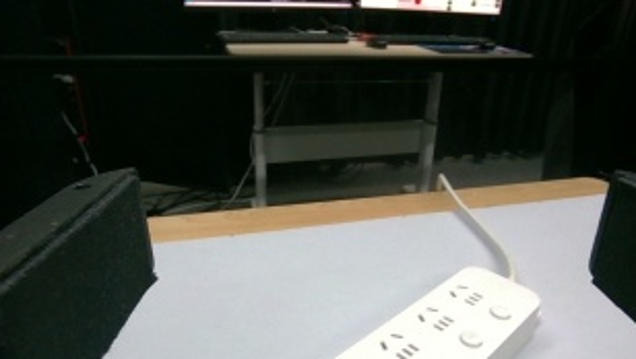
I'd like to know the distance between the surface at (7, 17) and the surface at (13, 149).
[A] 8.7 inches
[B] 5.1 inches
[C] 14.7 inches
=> C
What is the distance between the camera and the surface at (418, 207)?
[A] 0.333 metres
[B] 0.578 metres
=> B
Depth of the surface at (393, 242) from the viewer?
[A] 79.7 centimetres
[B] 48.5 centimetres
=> B
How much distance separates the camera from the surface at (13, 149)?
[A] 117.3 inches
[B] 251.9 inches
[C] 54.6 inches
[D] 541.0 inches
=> C
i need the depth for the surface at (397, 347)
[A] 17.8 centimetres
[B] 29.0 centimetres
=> B
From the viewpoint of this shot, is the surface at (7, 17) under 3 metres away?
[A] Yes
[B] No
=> A
